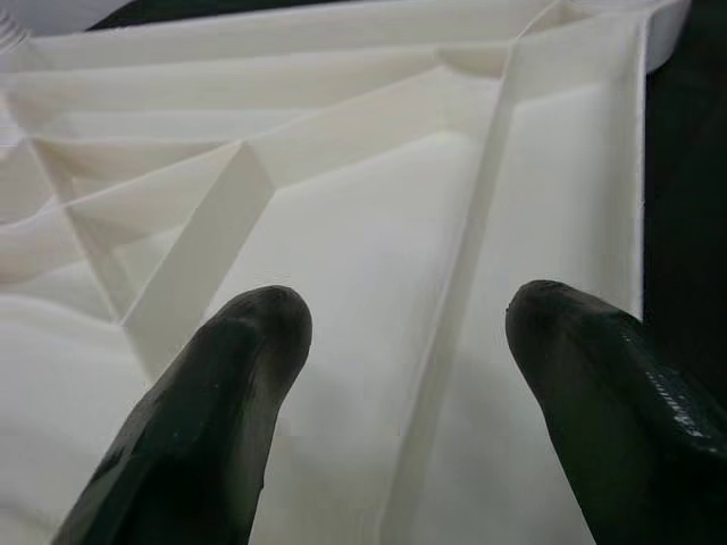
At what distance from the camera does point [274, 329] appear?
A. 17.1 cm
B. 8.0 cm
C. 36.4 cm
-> B
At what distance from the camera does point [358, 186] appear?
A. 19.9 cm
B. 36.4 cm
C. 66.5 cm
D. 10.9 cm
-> A
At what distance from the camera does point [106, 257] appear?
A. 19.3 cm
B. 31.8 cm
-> A
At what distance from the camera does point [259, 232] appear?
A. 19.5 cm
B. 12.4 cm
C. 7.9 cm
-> A
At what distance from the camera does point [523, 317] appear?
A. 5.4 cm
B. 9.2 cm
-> B
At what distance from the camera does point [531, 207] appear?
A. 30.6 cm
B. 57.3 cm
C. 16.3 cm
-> C
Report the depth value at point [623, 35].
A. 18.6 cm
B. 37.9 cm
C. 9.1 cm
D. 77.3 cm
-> A
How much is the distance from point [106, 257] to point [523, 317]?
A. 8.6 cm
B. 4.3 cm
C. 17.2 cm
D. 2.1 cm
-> C
